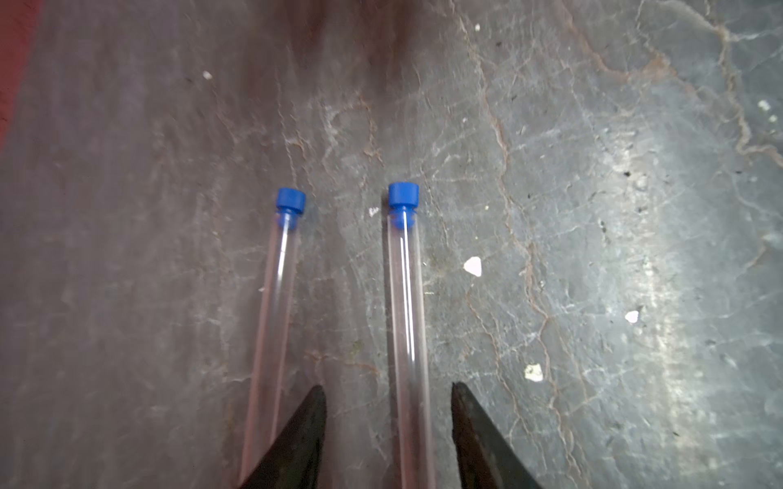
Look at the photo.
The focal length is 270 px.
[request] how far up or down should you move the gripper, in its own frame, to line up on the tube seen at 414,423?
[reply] The up/down offset of the tube seen at 414,423 from the tool axis, in gripper coordinates, is 3.8 centimetres down.
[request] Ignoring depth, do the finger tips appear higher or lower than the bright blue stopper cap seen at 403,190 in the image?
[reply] The finger tips are lower in the image.
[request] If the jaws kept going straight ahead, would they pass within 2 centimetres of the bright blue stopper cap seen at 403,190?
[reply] no
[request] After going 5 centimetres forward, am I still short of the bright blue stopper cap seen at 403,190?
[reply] yes
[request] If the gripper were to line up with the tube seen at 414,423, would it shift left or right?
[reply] Confirmed: right.
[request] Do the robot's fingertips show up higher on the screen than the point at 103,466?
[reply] Yes.
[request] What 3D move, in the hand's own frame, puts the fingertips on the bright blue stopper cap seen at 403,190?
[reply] You'd move 0.7 centimetres to the right, 4.9 centimetres up and 6.7 centimetres forward.
